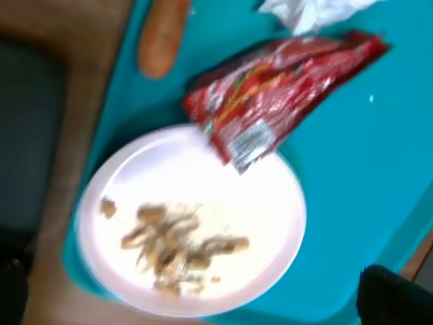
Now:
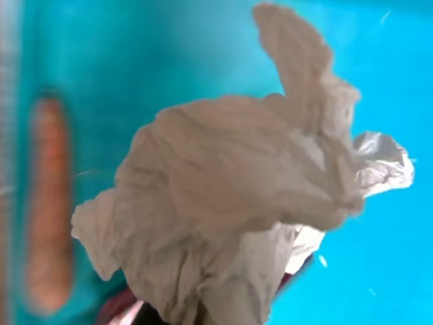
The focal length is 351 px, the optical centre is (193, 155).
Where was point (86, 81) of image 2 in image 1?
out of view
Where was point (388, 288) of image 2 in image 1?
[408, 139]
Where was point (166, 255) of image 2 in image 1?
moved
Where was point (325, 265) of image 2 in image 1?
[370, 104]
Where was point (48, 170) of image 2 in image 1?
out of view
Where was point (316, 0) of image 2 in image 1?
out of view
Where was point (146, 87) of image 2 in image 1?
out of view
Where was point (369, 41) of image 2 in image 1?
out of view
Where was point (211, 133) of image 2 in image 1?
out of view
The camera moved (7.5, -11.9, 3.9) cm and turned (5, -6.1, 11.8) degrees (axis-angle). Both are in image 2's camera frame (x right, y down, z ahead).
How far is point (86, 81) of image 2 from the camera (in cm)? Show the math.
Same point in image 1: out of view, so can't triangulate
Depth ≈ 18.4 cm
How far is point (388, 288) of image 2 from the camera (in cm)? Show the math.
Same point in image 1: (408, 139)
Lens distortion: small
Corrected for the turn = (408, 139) rotated by (-5, 6.1, -11.8) degrees = (456, 119)
Disparity in y = 119 − 288 = -169 px
Pixels from centre = 119 − 155 = -36 px
Depth = (focal length × move down − pixels from centre × move ahead) / disparity = (351 × (-11.9) − (-36) × 3.9) / (-169) = (-4176.9 − (-140.4)) / (-169) = -4036.5 / (-169) = 23.9 cm
